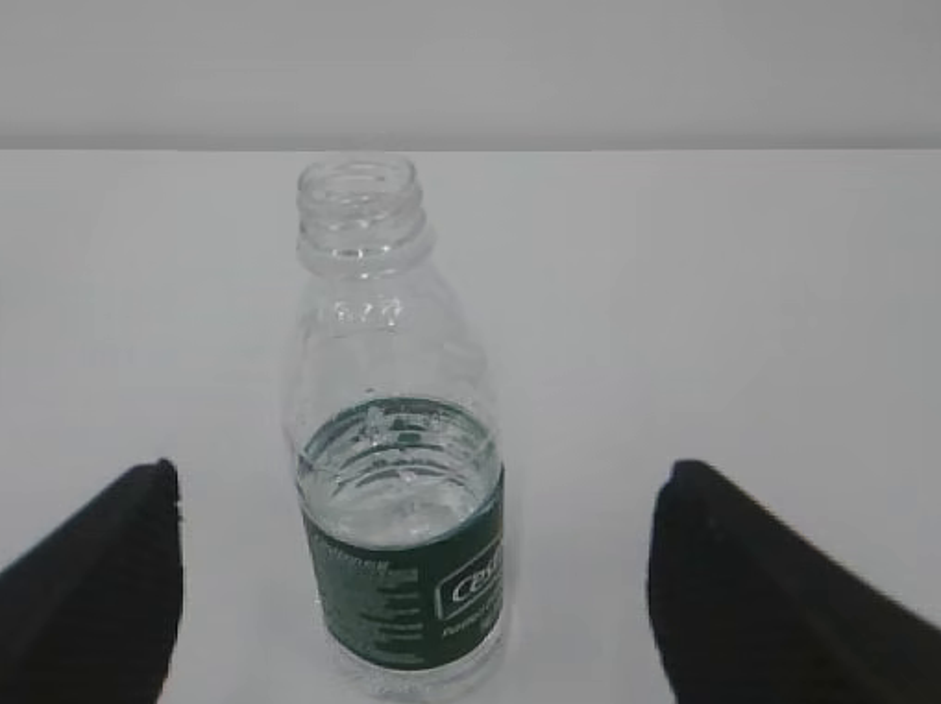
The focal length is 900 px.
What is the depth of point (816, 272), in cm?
45.0
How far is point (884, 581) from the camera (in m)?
0.31
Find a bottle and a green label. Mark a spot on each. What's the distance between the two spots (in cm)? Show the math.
Bottle: at (387, 407), depth: about 23.1 cm
Green label: at (403, 606), depth: about 24.9 cm
Gap in the image plane: about 5.7 cm
Depth gap = 24.9 - 23.1 = 1.8 cm
Distance = sqrt(gap in the image plane^2 + depth gap^2) = sqrt(5.7^2 + 1.8^2) = 6.0 cm
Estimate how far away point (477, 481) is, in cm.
24.2
